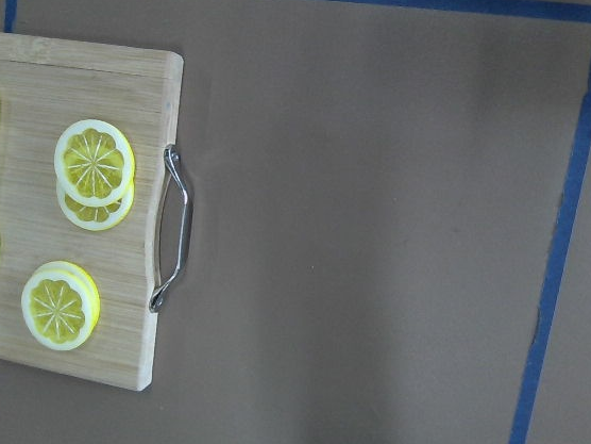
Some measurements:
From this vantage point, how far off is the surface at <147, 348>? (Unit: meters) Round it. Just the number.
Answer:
0.36
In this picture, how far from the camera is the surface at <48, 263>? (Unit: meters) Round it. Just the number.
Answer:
0.36
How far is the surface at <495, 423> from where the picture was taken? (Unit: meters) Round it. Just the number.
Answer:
0.32
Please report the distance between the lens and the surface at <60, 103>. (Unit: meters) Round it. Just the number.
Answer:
0.35
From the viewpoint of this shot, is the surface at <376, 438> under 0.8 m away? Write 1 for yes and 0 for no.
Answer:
1
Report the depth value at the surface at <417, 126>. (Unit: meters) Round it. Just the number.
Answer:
0.31
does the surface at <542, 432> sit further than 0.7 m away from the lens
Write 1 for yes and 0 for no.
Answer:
0
